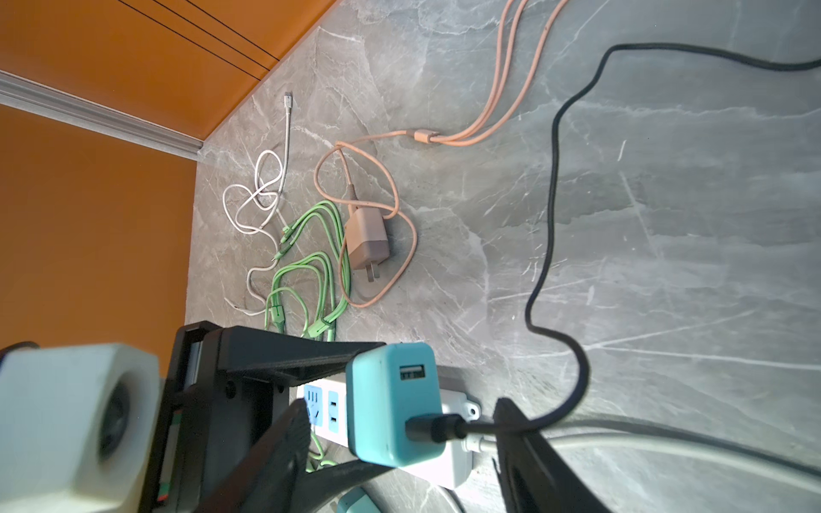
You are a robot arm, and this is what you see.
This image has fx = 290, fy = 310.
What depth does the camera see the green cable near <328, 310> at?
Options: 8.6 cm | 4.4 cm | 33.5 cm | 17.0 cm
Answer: 33.5 cm
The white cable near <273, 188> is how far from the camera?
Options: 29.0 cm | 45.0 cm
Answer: 45.0 cm
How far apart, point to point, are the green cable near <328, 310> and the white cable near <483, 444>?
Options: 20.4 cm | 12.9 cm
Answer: 20.4 cm
